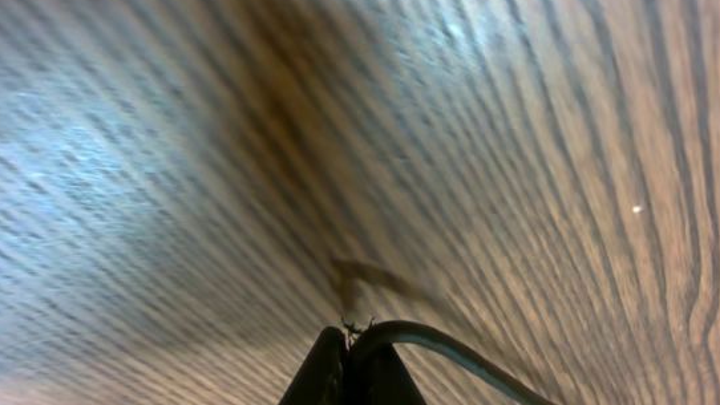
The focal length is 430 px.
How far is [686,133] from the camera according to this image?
0.297 feet

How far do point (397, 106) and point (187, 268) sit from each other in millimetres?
54

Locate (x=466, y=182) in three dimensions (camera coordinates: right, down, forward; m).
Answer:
(0.022, -0.004, 0.088)

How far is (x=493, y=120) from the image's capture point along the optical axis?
0.08 m

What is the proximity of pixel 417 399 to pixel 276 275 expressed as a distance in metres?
0.04

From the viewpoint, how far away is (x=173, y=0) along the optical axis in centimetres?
6.2

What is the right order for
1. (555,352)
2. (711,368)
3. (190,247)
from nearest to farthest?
(190,247) → (555,352) → (711,368)

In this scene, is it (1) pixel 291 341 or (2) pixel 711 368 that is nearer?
(1) pixel 291 341

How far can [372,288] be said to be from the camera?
0.332 ft

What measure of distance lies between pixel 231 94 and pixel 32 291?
59mm

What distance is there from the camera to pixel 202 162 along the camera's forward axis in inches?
3.02

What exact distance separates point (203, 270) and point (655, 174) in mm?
101

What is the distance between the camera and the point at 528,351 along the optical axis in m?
0.13

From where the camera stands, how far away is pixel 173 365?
0.11 meters

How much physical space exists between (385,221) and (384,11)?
0.04 m

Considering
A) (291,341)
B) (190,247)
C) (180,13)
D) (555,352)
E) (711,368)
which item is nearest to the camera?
(180,13)

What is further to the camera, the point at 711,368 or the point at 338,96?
the point at 711,368

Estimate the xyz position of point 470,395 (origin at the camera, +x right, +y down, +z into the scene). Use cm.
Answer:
(3.5, 6.0, 13.5)

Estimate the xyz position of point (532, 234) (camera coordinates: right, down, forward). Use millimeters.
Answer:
(40, 7, 100)

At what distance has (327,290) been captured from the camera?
0.10m

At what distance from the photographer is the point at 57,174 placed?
0.07 meters

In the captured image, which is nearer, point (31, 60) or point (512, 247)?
point (31, 60)
